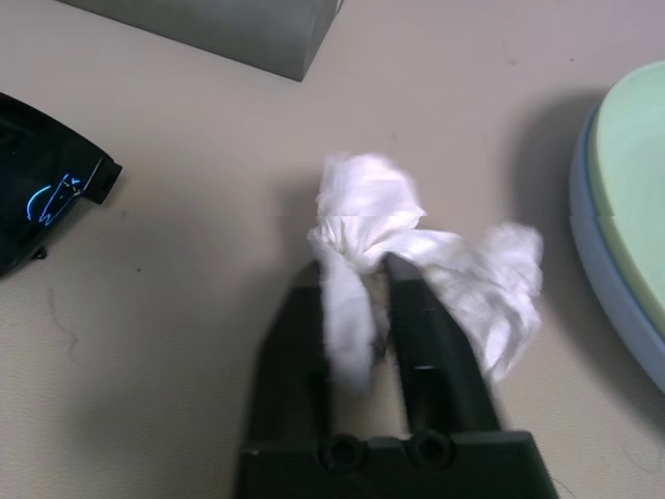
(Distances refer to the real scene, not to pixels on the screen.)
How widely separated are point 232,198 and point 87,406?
0.247ft

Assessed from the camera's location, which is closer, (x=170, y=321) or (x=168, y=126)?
(x=170, y=321)

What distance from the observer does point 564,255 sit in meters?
0.156

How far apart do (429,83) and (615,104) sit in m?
0.079

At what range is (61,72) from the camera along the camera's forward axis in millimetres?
159

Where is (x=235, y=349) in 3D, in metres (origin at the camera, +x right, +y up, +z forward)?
(-0.026, -0.028, 0.115)

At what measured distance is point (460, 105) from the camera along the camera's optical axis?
0.193 m

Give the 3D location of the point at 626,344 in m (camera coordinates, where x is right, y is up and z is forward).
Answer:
(0.102, -0.033, 0.140)

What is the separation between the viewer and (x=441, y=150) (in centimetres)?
17.4

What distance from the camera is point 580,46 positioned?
0.244m

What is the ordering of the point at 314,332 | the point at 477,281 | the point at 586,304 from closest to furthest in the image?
1. the point at 314,332
2. the point at 477,281
3. the point at 586,304

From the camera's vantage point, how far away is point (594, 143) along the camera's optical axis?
146 millimetres

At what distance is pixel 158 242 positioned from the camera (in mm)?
128

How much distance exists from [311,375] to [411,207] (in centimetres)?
6.2

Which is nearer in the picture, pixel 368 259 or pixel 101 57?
pixel 368 259

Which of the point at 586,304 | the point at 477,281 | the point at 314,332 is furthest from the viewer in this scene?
the point at 586,304

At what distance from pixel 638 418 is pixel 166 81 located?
0.679 ft

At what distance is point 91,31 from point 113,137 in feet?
0.214

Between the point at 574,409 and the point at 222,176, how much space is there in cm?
13.8

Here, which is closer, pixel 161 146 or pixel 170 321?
pixel 170 321

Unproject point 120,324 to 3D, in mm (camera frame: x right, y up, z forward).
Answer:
(-58, -21, 113)

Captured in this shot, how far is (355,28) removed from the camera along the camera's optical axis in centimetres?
21.1

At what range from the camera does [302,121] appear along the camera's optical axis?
0.552 ft
